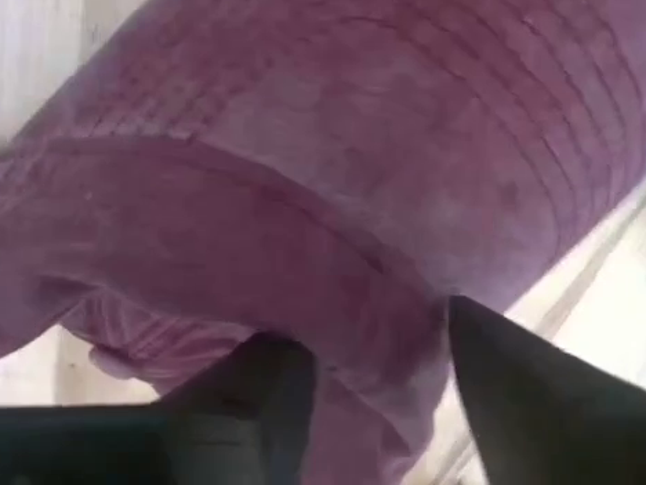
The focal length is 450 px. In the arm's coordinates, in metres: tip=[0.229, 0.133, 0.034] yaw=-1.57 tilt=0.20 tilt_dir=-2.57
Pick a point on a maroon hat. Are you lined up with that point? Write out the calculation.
Maroon hat: at (363, 140)
Going straight down, the gripper lands at: (388, 314)
Gap right in the image: about -0.004 m
Gap up in the image: about 0.037 m
Image right, in the arm's axes = (cos(yaw), sin(yaw)) = (cos(-1.57), sin(-1.57)) = (0.001, -1.000)
Image up, in the arm's axes = (-sin(yaw), cos(yaw)) = (1.000, 0.001)
Move = gap right * image right + gap up * image up = -0.004 * (0.001, -1.000) + 0.037 * (1.000, 0.001) = (0.037, 0.004) m
Goal = tip + move = (0.229, 0.133) + (0.037, 0.004) = (0.266, 0.137) m
Distance to move = sqrt(0.037^2 + 0.004^2) = 0.037 m
Lined up (within 0.02 m)? 0.037 >= 0.02, so no
